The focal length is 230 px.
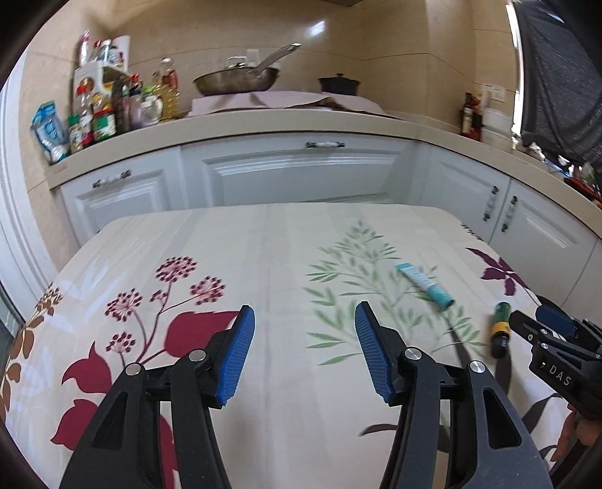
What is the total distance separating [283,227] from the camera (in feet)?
1.152

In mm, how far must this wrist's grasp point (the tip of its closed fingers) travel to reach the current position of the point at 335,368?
71

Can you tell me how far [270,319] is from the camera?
20.6 centimetres

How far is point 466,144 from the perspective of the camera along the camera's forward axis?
53.8 centimetres

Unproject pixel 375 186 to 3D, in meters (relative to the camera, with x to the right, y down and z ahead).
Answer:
(0.253, -0.234, 0.772)

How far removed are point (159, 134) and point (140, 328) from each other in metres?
0.455

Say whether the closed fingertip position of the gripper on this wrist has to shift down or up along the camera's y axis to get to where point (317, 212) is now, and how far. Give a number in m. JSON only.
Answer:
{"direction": "up", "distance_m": 0.105}

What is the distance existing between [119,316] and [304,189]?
22.91 inches

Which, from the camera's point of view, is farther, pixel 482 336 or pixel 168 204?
pixel 168 204

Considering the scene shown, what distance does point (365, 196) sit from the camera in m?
0.777

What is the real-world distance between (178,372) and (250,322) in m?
0.052

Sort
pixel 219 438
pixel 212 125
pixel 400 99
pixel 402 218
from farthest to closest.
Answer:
pixel 400 99, pixel 212 125, pixel 402 218, pixel 219 438

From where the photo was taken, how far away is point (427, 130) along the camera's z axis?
664mm

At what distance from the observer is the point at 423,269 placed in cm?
27.2

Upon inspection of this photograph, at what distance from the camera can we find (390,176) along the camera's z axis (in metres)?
0.776

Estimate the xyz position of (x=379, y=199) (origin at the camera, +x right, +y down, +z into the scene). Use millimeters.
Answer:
(278, -197, 812)

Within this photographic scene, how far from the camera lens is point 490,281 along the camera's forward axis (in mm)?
247

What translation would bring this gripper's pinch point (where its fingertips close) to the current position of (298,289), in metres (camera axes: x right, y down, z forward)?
(-0.006, 0.003, 0.110)

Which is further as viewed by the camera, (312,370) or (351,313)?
(351,313)

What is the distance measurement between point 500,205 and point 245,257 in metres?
0.714

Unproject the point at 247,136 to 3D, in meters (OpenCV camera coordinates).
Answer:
(-0.143, -0.293, 0.518)

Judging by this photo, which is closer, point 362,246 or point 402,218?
point 362,246

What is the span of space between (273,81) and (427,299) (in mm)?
839

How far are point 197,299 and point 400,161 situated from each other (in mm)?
808

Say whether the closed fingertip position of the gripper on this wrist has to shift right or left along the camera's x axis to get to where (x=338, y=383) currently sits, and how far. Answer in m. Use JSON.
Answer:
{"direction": "right", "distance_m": 0.026}

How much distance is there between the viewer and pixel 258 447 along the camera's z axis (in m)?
0.110

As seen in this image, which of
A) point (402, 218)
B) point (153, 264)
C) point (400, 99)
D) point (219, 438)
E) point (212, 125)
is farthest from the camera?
point (400, 99)
